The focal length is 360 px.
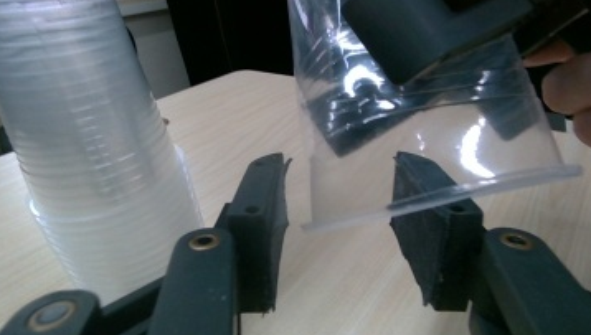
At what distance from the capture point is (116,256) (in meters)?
0.164

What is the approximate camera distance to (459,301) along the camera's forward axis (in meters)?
0.082

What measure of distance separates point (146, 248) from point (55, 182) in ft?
0.156

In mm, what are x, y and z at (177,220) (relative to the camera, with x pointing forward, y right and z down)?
(176, -57, 26)

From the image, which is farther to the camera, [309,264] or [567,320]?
[309,264]

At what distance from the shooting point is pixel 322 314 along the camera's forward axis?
0.207 metres

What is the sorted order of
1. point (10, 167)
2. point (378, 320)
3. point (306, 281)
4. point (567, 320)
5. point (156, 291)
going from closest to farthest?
1. point (567, 320)
2. point (156, 291)
3. point (378, 320)
4. point (306, 281)
5. point (10, 167)

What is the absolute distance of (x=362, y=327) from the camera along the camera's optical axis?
0.647 ft

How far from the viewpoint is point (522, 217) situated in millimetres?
260

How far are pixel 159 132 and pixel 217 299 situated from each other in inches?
4.77

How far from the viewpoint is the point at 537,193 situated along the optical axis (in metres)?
0.280

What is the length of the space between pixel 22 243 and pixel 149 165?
0.675 ft

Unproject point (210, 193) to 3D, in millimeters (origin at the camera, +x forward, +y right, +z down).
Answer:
(323, -76, 24)

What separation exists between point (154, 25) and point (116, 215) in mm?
1987

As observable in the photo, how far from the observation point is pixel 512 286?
60 millimetres

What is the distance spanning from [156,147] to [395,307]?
6.15 inches

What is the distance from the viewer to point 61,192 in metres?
0.147

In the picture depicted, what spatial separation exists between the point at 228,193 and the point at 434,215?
26.0 cm

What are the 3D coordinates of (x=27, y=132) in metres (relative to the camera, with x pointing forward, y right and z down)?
(0.136, -0.101, -0.013)

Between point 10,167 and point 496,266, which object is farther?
point 10,167

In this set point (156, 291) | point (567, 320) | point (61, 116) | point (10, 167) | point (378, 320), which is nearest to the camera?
point (567, 320)

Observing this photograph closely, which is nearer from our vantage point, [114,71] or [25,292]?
[114,71]

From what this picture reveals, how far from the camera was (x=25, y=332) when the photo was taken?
0.187 ft
